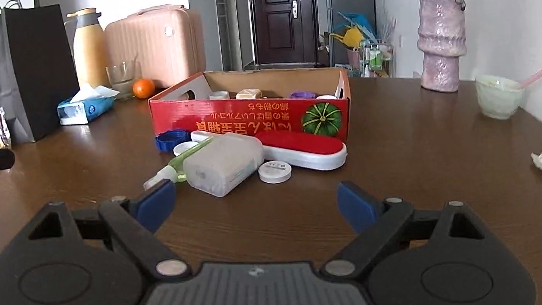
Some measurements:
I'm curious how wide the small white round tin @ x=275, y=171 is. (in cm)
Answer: 4.0 cm
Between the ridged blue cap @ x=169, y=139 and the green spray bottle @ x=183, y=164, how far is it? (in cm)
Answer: 13.7 cm
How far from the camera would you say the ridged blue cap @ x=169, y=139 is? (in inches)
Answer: 17.9 in
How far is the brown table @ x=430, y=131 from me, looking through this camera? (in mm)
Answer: 416 mm
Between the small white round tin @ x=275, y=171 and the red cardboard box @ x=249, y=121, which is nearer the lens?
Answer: the small white round tin
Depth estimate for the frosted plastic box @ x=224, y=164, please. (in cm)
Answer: 31.9 cm
